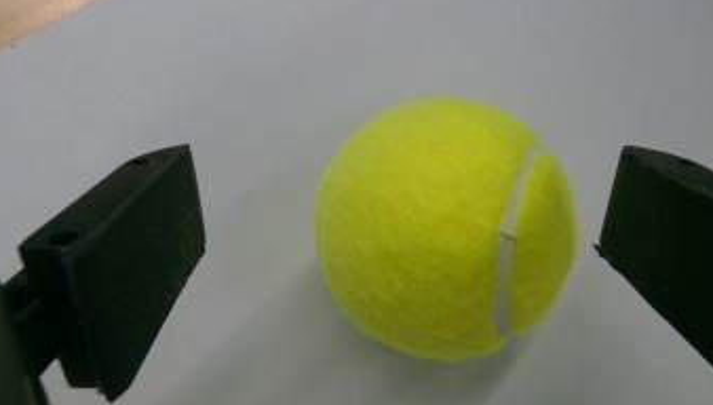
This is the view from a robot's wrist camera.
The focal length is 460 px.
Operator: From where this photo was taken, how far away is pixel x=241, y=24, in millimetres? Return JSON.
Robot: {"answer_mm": 197}
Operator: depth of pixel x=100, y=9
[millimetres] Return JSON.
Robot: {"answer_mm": 199}
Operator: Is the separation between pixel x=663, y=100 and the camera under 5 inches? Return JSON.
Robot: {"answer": false}
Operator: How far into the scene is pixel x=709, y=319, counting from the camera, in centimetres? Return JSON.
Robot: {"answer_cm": 7.1}
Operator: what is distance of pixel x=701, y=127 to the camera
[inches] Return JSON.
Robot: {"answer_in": 7.0}
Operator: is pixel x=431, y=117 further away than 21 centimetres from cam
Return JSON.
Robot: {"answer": false}
